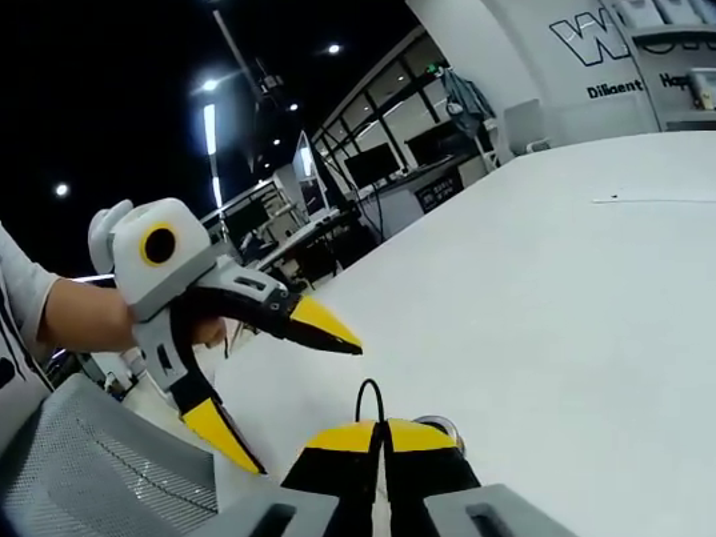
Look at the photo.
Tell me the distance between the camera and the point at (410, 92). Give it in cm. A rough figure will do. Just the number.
311
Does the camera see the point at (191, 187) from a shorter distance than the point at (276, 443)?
nope
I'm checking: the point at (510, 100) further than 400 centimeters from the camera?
nope
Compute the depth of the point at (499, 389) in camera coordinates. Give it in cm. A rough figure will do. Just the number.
15
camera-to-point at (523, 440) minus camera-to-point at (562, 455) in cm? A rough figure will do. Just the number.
2
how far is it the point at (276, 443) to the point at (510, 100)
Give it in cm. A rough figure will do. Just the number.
243
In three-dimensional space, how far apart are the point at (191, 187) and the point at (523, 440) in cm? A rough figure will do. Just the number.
482
